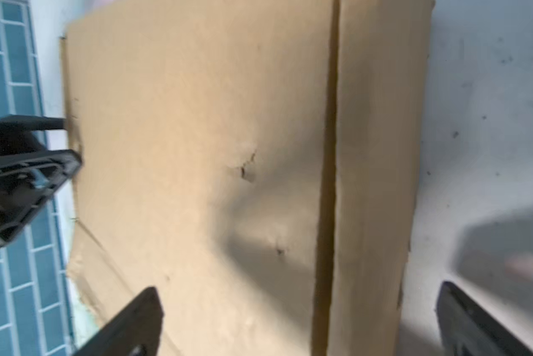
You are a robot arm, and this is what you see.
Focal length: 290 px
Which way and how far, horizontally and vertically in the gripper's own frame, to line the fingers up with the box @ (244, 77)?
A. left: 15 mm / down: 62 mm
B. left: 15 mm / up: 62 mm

B

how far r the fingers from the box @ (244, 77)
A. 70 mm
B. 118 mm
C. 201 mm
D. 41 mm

A

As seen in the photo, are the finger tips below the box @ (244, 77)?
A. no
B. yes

B

